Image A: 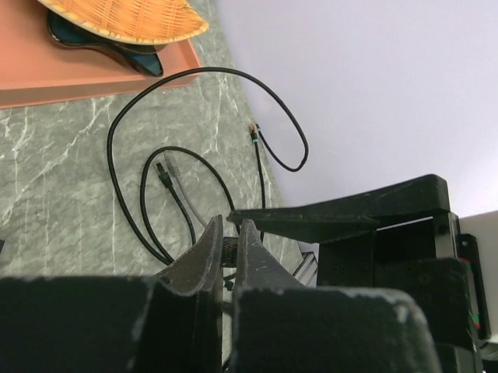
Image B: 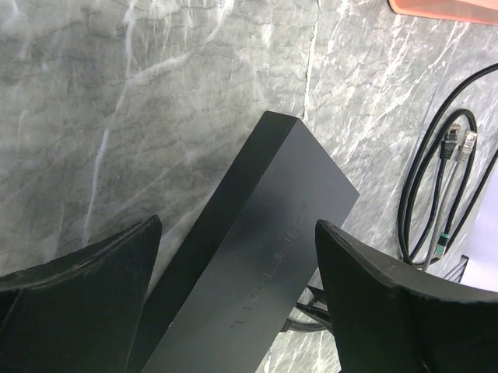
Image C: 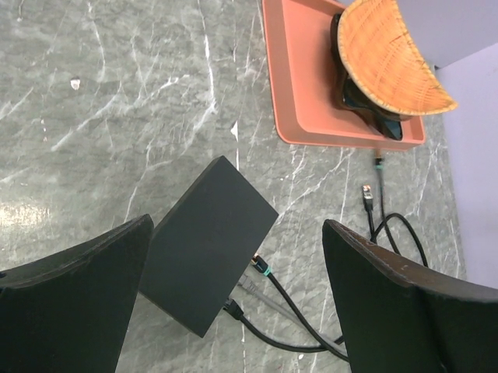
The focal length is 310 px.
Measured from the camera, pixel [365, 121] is 51.1cm away.
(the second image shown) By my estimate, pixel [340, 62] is 20.1cm from the camera.
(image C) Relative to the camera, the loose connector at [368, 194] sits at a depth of 51.1cm.
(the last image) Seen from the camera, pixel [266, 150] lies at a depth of 40.2cm.
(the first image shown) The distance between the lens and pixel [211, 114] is 59.7cm.
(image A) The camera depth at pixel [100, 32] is 32.3cm.
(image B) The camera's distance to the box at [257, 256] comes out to 17.2cm.
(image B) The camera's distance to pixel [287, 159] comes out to 16.2cm.
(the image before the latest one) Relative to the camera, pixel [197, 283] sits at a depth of 15.0cm.
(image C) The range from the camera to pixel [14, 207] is 24.4cm.
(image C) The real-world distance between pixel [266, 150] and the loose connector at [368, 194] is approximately 21.7cm.
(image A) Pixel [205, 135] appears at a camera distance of 56.6cm.
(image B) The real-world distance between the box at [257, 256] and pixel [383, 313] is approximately 10.4cm.
